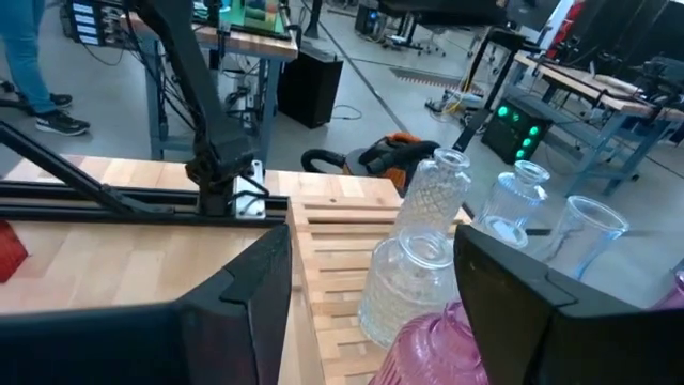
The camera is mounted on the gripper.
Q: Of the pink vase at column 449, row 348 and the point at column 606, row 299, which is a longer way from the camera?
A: The pink vase at column 449, row 348.
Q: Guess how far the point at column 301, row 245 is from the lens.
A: 14.9 inches.
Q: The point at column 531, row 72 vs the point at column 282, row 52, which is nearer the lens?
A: The point at column 282, row 52.
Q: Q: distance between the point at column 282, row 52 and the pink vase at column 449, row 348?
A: 66.1 inches.
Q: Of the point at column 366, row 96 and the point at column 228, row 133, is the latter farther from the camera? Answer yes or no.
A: No.
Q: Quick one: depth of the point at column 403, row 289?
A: 10.2 inches.
